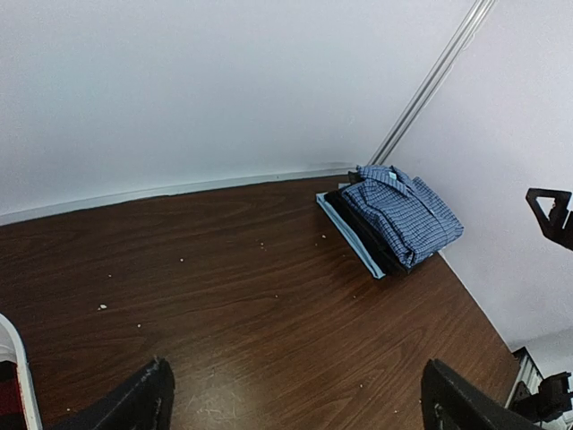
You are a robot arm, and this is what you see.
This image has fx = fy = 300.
Along the camera's viewing axis, point 382,36 is 51 cm out.
Along the camera's viewing axis, point 185,116 is 44 cm out.
Along the camera's viewing axis, point 434,44 is 60 cm out.
Along the camera's viewing axis, point 200,87 is 41 cm out.
Along the camera's viewing axis, point 312,37 is 44 cm out.
Along the camera's viewing axis, point 146,194 is 48 cm out.
Point 269,416 lies at roughly 33 cm from the camera.
The distance of point 312,37 from point 382,36 is about 18 cm.
